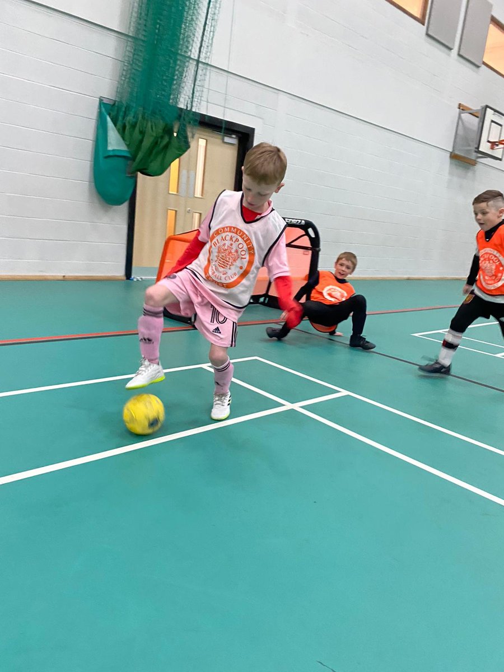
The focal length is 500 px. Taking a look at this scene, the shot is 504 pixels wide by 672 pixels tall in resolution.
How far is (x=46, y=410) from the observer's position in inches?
96.0

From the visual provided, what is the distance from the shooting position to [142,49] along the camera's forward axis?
5379 mm

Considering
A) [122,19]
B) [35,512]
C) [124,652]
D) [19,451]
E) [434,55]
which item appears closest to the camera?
[124,652]

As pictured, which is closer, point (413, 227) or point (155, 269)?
point (155, 269)

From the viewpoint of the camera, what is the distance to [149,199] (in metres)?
6.70

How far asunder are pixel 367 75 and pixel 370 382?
7398 mm

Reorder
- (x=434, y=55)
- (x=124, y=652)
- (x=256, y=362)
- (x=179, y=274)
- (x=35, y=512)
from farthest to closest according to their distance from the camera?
(x=434, y=55) > (x=256, y=362) > (x=179, y=274) > (x=35, y=512) > (x=124, y=652)

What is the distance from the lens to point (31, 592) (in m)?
1.31

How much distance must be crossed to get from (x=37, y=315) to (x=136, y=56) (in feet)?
10.6

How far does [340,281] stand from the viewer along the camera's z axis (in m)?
4.52

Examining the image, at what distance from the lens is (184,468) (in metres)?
2.05

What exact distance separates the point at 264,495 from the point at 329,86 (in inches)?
318

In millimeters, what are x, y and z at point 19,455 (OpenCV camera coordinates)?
(-943, 482, 2006)

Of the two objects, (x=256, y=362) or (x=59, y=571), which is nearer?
(x=59, y=571)

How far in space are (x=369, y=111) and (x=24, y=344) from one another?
8.00 m

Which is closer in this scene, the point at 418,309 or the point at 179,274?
the point at 179,274

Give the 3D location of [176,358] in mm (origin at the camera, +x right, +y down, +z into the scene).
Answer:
(-537, 162, 3529)

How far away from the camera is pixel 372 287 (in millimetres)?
8891

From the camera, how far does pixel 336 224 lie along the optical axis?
915 cm

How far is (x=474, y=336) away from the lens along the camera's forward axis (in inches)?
226

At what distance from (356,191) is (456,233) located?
430 centimetres

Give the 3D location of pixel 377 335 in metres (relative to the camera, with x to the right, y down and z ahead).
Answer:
(1.29, -0.01, 5.07)

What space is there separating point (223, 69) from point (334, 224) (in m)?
3.39
